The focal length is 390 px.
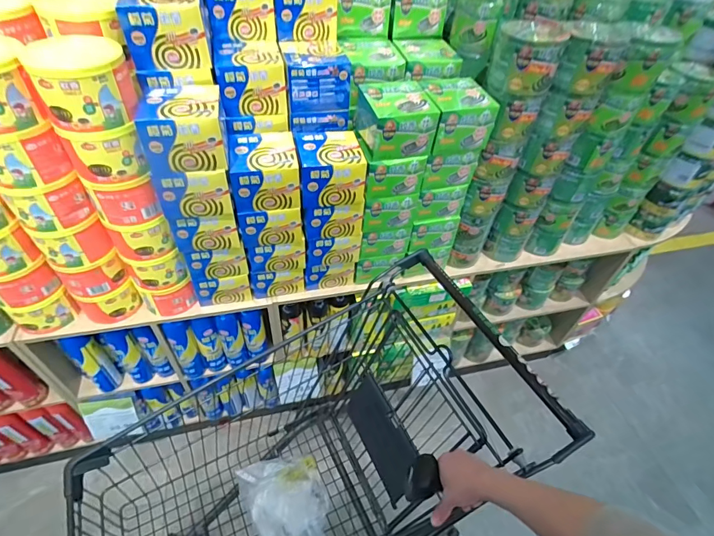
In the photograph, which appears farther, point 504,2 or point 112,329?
point 112,329

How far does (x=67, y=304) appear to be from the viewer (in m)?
0.968

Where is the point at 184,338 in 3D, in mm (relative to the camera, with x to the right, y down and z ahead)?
(-491, 200, 1113)

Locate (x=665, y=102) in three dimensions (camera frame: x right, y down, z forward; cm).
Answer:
(76.6, -41.0, 97.1)

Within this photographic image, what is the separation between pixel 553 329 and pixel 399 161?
54.38 inches

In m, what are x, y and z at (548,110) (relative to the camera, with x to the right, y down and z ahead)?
(0.441, -0.362, 0.898)

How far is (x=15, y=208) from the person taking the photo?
2.414ft

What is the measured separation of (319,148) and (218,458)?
2.810 feet

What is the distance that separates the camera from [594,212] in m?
1.274

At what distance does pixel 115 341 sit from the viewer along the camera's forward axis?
108.7cm

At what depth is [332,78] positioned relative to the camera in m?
0.826

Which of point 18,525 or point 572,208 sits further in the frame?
point 18,525

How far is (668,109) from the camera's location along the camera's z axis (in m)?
0.996

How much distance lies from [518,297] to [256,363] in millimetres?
1013

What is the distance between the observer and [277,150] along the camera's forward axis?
0.813 meters

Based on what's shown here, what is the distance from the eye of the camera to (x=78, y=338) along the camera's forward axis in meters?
1.035

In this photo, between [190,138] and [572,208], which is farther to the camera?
[572,208]

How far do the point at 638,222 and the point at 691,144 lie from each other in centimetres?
32.3

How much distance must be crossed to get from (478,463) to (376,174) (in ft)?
1.902

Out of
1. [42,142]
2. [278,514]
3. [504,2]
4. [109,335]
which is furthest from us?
[109,335]

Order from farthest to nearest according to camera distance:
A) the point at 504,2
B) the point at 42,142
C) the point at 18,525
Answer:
the point at 18,525, the point at 504,2, the point at 42,142

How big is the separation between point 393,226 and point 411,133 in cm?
26.9

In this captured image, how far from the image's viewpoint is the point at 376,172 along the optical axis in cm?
84.5
